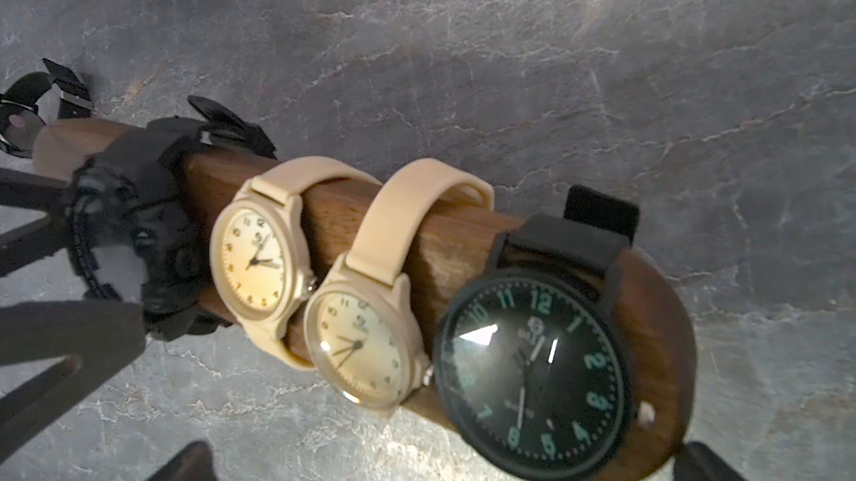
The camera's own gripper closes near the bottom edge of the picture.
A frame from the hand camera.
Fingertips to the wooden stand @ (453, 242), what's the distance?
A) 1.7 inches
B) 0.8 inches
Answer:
A
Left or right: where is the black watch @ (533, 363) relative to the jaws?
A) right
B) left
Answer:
A
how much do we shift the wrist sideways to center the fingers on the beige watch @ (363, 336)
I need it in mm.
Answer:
left: 19 millimetres
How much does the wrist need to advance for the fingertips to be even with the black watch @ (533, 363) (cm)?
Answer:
0.8 centimetres
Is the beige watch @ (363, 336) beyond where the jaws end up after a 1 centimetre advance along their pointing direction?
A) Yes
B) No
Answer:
A
